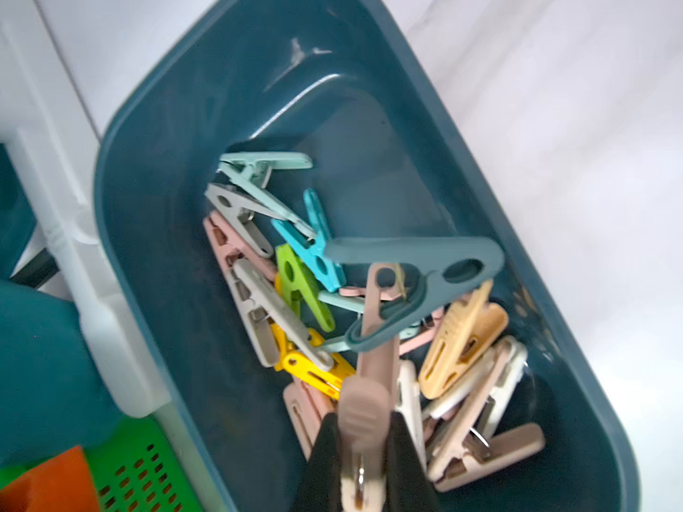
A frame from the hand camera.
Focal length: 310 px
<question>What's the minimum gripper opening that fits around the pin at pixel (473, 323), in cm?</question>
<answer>2.5</answer>
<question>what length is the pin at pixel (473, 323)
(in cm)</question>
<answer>5.4</answer>
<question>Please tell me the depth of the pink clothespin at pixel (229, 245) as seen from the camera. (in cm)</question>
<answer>19.0</answer>
